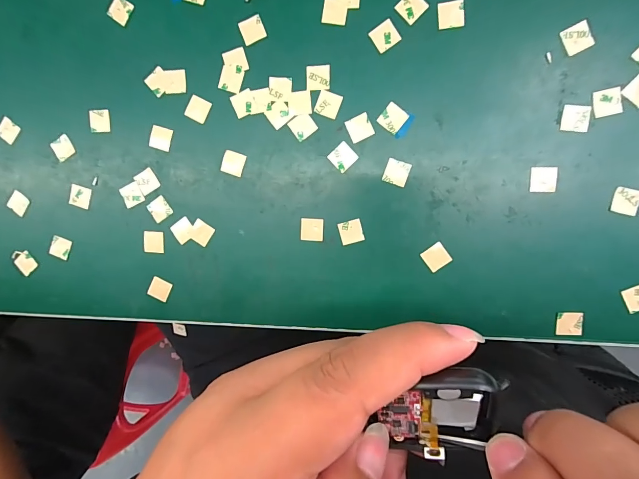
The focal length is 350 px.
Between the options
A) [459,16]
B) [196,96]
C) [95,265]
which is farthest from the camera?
[95,265]

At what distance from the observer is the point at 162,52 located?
0.24 m

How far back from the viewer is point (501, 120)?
0.22m

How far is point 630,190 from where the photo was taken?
0.697ft

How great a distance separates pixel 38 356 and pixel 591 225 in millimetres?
669

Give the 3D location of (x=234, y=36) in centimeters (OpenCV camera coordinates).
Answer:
(-5.7, -13.6, 23.2)

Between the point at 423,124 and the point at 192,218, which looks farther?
the point at 192,218

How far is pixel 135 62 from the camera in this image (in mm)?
243

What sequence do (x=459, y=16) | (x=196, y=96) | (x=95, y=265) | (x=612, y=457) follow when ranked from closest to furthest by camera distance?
(x=612, y=457) → (x=459, y=16) → (x=196, y=96) → (x=95, y=265)

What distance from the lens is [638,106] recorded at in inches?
8.15

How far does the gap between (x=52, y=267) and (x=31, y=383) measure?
13.93 inches

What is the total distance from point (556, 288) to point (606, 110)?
0.11 meters

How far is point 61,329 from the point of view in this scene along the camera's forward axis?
1.721 ft

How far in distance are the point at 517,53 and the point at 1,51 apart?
1.172 feet

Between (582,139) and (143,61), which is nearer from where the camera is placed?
(582,139)

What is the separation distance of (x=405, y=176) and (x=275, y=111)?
0.320 ft

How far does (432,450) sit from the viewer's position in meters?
0.12

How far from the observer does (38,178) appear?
0.26 metres

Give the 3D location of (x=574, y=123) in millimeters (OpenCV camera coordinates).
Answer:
(156, -71, 213)

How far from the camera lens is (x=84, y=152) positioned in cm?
25.6

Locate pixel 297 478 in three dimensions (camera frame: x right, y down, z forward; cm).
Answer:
(-0.6, 6.3, 9.1)

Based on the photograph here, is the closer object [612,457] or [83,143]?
[612,457]

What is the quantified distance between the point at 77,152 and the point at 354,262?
8.57 inches
